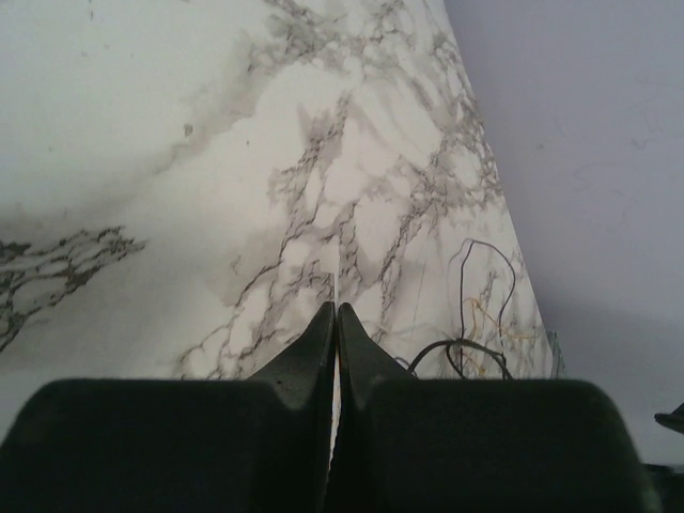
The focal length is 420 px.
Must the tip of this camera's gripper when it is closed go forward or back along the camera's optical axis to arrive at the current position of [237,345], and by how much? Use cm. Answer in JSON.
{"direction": "forward", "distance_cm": 2.5}

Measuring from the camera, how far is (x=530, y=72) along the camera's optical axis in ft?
2.009

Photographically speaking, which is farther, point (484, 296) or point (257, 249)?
point (484, 296)

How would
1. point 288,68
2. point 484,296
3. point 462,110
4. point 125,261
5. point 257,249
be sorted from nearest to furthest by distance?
1. point 125,261
2. point 257,249
3. point 288,68
4. point 484,296
5. point 462,110

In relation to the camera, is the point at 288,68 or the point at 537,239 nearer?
the point at 288,68

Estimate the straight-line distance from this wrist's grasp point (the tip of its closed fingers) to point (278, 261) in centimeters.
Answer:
6.2

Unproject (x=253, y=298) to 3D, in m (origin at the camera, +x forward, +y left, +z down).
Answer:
(0.187, 0.039, 0.018)

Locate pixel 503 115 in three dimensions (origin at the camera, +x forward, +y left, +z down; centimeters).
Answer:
(64.7, -25.2, -22.1)

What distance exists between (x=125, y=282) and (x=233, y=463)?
0.130 metres

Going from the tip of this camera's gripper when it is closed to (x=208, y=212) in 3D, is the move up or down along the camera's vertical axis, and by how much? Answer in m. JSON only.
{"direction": "up", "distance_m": 0.037}

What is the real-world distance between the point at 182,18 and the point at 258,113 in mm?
52

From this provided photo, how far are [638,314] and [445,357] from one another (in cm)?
50.0

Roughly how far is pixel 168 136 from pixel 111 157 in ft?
0.090

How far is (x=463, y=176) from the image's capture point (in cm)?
47.3

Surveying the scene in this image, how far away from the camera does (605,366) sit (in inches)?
27.78

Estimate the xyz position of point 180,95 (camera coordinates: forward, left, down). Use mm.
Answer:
(176, 69, -69)

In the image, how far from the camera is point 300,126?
0.242 metres

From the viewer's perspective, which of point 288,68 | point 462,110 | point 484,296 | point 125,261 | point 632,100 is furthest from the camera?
point 632,100

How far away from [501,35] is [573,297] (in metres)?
0.430

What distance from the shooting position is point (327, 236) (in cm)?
24.1

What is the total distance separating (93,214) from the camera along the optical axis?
0.452 ft

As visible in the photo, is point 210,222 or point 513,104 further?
point 513,104

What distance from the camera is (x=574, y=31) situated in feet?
1.880

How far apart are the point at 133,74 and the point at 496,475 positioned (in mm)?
181

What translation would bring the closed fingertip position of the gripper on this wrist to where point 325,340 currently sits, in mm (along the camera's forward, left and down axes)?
(-44, -2, 3)

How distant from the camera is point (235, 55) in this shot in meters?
0.209

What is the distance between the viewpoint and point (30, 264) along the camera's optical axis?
0.121 m
